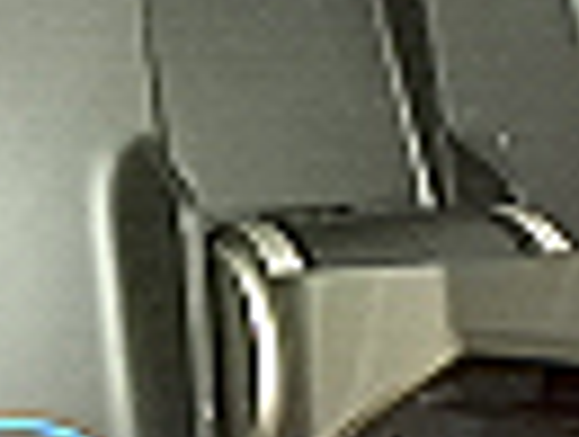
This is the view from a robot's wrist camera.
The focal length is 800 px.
What's the depth to the spot at pixel (182, 156)?
=> 18.9 inches
Give me the depth of the spot at pixel (280, 387).
=> 13.5 inches
how far apart the spot at pixel (48, 129) and the spot at pixel (280, 387)
=> 7.2 inches
